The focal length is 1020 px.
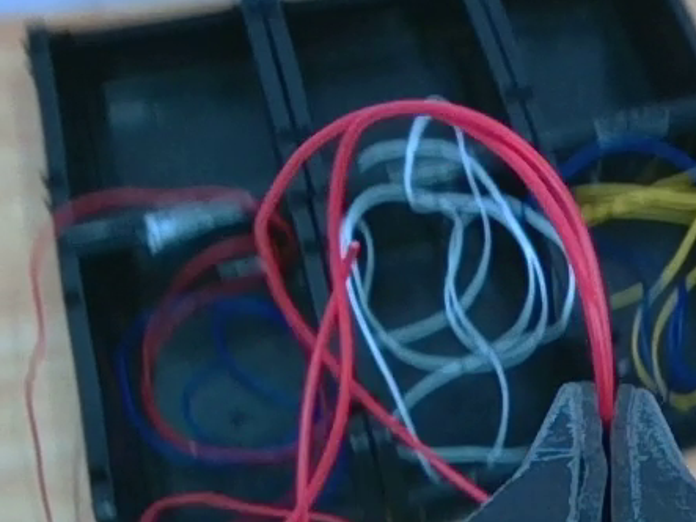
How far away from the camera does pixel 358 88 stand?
67.0 cm

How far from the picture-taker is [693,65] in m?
0.577

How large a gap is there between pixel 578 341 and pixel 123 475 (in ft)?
0.735

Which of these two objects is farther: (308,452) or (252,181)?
(252,181)

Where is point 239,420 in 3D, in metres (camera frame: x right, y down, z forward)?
(-0.054, 0.085, 0.572)

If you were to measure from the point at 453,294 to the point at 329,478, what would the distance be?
0.123 m

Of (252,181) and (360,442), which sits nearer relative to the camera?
(360,442)

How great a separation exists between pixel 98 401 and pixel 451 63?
12.28 inches

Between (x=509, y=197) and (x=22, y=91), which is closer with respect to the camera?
(x=509, y=197)

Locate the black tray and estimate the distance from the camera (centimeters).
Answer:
[586,30], 68.3 centimeters

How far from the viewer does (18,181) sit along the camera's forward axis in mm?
652

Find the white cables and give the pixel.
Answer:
[464, 290]

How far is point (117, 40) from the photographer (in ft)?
2.129

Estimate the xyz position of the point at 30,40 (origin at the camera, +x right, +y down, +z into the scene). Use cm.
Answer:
(-16.0, -11.6, 59.9)

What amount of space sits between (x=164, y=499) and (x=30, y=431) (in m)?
0.082

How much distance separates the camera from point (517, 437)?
55.5 centimetres

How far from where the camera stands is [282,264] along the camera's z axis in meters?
0.573

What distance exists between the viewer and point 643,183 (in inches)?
23.98

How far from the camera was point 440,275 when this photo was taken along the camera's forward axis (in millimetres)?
600

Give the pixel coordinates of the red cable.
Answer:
(461,118)
